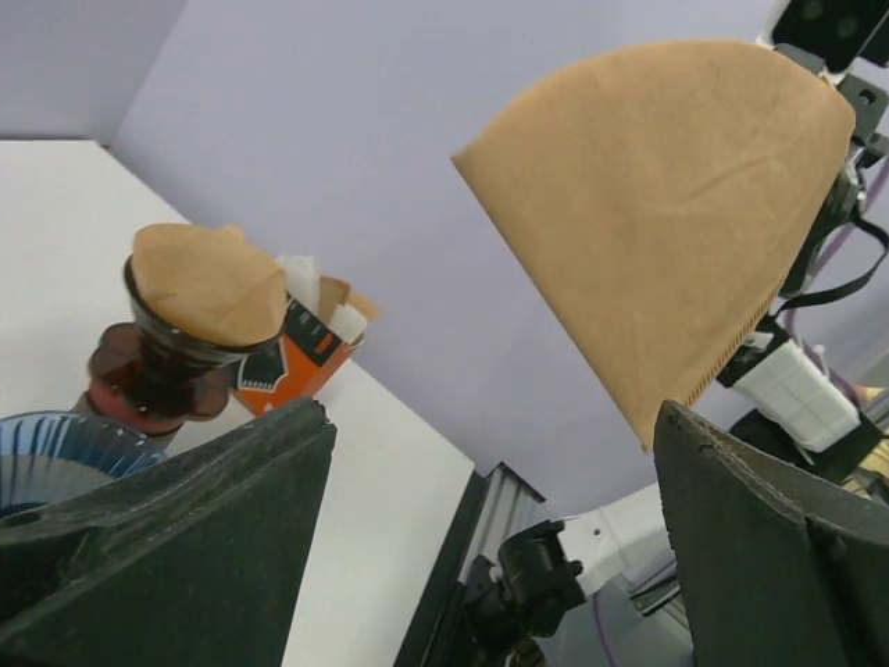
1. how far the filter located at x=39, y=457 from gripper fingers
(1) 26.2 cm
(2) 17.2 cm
(1) 26.2 cm
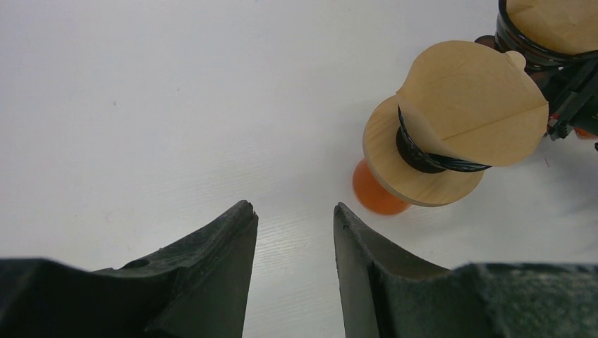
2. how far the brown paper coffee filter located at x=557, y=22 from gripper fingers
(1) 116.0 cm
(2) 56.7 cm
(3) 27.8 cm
(3) 27.8 cm
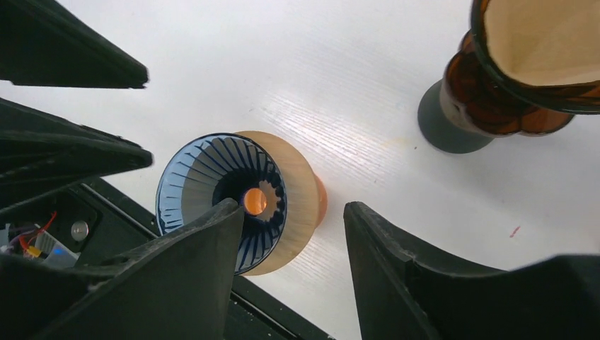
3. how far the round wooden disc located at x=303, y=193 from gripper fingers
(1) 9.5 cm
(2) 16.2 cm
(1) 9.5 cm
